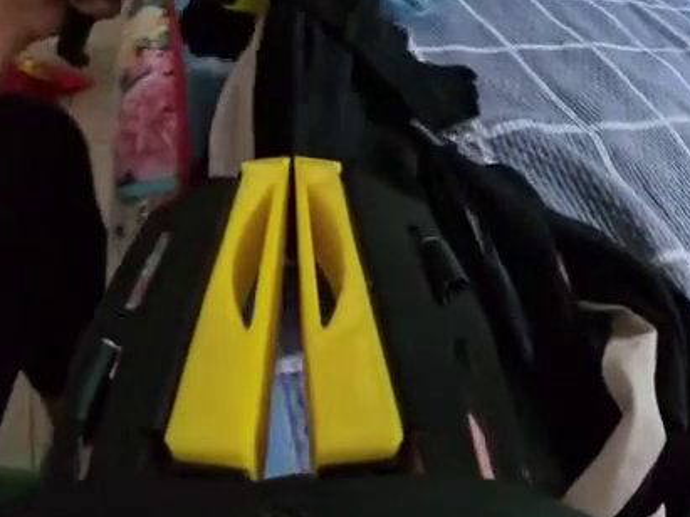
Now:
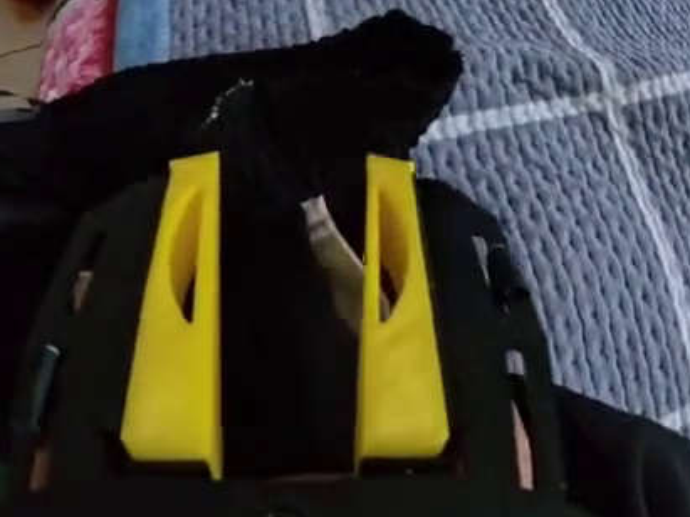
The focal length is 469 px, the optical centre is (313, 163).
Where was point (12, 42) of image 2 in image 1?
hidden
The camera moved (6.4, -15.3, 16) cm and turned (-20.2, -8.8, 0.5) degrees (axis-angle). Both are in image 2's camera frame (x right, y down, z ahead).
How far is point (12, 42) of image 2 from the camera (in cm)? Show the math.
In image 1: hidden, so can't triangulate
Depth ≈ 100.4 cm
